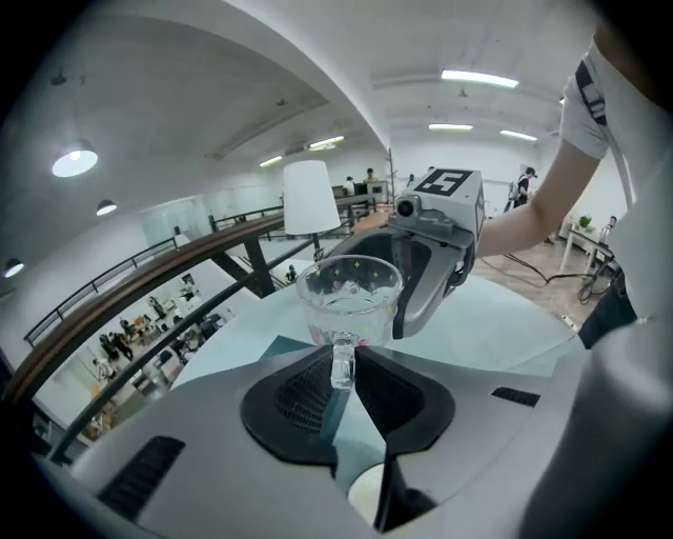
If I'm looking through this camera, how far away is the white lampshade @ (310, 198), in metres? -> 0.36
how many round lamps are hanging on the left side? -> there are three round lamps hanging on the left.
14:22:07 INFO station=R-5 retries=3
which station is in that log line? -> station R-5
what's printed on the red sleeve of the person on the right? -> the sleeve is white, not red, with a dark patch on it
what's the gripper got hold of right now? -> a clear cup, by its handle
